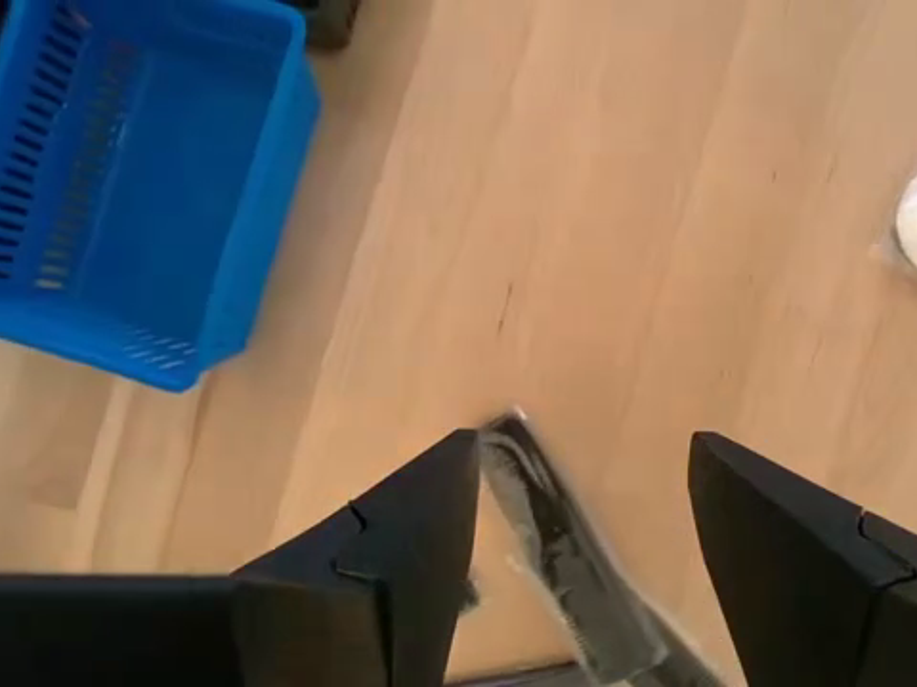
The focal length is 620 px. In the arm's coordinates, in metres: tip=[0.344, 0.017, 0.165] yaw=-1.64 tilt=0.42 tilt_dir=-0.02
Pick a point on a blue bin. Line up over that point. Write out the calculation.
Blue bin: at (134, 155)
Where the gripper would land: (559, 420)
Offset right in the image ≈ -0.198 m
Offset up in the image ≈ 0.125 m
Image right, in the arm's axes = (cos(yaw), sin(yaw)) = (cos(-1.64), sin(-1.64)) = (-0.069, -0.998)
Image up, in the arm's axes = (-sin(yaw), cos(yaw)) = (0.998, -0.069)
Move = offset right × image right + offset up × image up = -0.198 × (-0.069, -0.998) + 0.125 × (0.998, -0.069) = (0.138, 0.189) m
Goal = tip + move = (0.344, 0.017) + (0.138, 0.189) = (0.482, 0.206) m
Distance to move = √(0.138² + 0.189²) = 0.234 m
Lined up to begin with (within 0.02 m)? 0.234 ≥ 0.02, so no
